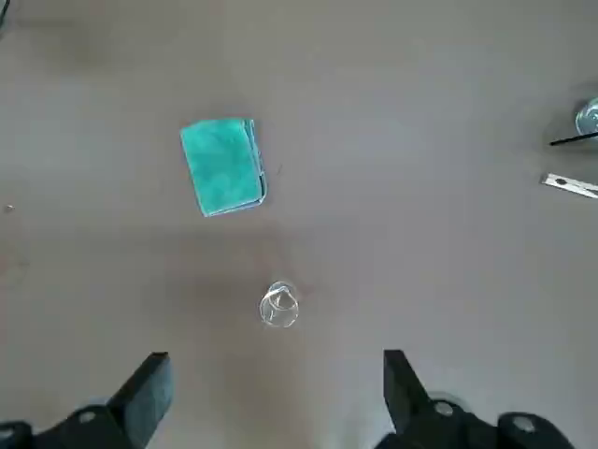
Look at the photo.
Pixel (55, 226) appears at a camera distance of 62.7 cm.
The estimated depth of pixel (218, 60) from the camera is 57.9 cm.
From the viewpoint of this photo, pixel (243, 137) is 57.3 cm away.
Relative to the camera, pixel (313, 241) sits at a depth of 61.2 cm.
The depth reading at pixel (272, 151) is 59.4 cm.
